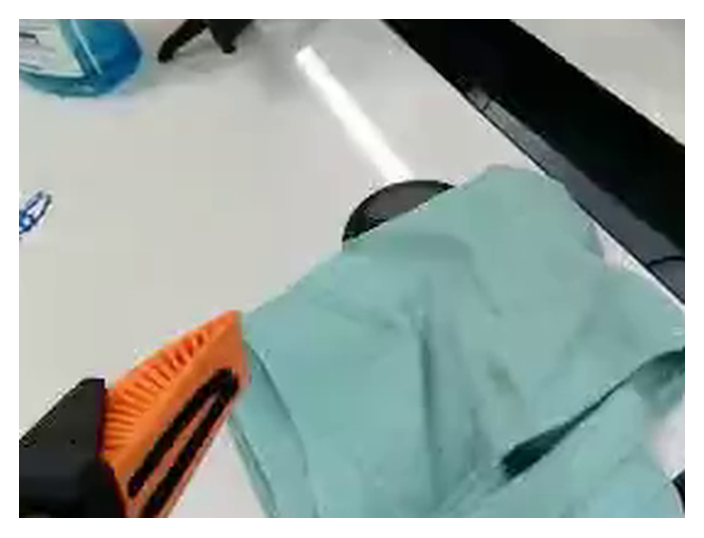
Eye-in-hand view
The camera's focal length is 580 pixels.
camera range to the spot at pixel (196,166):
16.3 in
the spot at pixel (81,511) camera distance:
5.1 in
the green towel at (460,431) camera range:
10.3 in
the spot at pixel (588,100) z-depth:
16.1 in
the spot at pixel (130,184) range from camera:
16.3 in
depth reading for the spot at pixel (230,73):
18.5 in
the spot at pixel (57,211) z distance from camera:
16.0 in
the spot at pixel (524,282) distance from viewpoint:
10.9 in
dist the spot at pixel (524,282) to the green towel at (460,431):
2.9 in
